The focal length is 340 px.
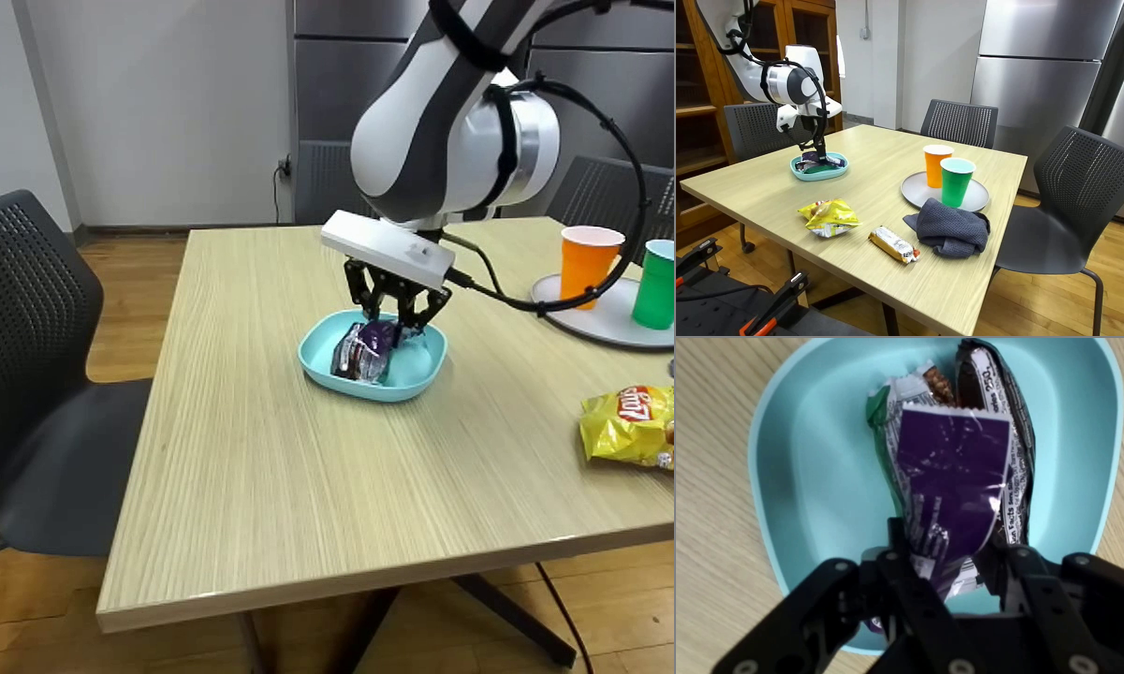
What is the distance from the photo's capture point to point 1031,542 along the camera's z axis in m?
0.23

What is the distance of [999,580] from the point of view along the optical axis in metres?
0.14

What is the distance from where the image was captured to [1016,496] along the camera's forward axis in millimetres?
174

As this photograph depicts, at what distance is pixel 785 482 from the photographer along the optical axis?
17.3 centimetres

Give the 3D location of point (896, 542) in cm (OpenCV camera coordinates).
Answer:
(-0.2, 1.5, 14.1)

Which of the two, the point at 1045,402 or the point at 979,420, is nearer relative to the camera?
the point at 979,420

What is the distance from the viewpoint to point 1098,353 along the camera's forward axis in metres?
0.16

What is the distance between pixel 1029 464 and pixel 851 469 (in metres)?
0.09

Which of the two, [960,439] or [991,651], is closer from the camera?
[991,651]

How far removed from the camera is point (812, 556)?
0.647 feet

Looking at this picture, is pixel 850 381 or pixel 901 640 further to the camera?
pixel 850 381

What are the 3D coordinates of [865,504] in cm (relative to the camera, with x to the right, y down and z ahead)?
(-2.0, -0.1, 19.4)

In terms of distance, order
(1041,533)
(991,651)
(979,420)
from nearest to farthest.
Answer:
1. (991,651)
2. (979,420)
3. (1041,533)

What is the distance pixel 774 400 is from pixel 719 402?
0.03 metres

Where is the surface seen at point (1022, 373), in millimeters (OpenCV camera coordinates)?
(64, -69, 184)

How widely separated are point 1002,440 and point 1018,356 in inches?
3.09

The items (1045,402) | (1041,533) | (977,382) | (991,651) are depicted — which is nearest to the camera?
(991,651)

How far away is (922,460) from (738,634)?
17.1cm

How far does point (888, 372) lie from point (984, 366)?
4.5cm

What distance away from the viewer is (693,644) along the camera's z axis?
0.678 ft

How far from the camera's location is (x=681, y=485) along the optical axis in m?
0.17

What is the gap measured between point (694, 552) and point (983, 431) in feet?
0.54

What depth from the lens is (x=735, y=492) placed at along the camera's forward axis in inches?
6.84
